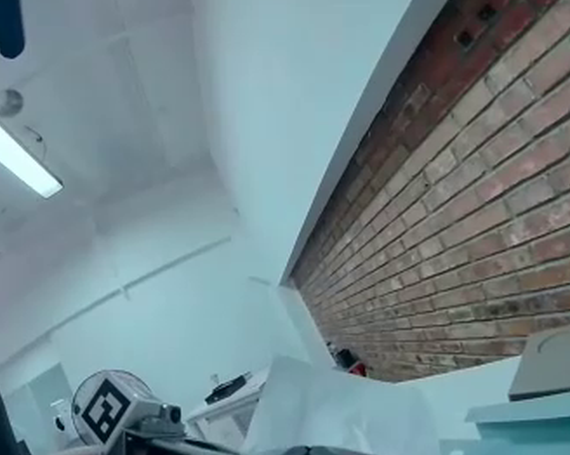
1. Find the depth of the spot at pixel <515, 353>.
~0.49 meters
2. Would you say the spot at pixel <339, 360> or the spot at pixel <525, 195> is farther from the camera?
the spot at pixel <339, 360>
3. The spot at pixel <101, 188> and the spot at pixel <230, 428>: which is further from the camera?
the spot at pixel <101, 188>
